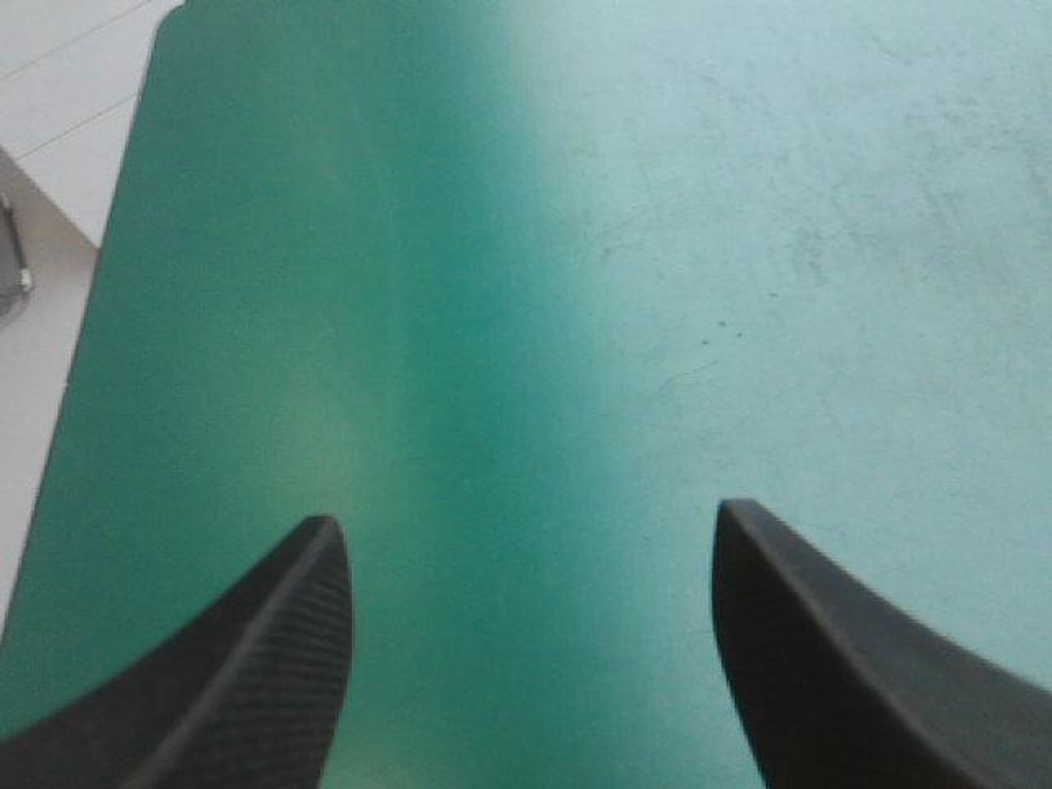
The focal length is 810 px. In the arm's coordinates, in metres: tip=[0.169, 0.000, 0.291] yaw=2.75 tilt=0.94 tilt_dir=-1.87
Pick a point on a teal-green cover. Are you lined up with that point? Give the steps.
Teal-green cover: at (493, 329)
Where the gripper would land if it went straight down: (612, 759)
Error right in the image ≈ -0.046 m
Error up in the image ≈ 0.208 m
Image right, in the arm's axes = (cos(yaw), sin(yaw)) = (cos(2.75), sin(2.75)) = (-0.924, 0.382)
Image up, in the arm's axes = (-sin(yaw), cos(yaw)) = (-0.382, -0.924)
Move = error right × image right + error up × image up = -0.046 × (-0.924, 0.382) + 0.208 × (-0.382, -0.924) = (-0.037, -0.210) m
Goal = tip + move = (0.169, 0.000) + (-0.037, -0.210) = (0.132, -0.210) m
Length of the move = √((-0.037)² + (-0.210)²) = 0.213 m
Lined up (within 0.02 m)? 0.213 ≥ 0.02, so no
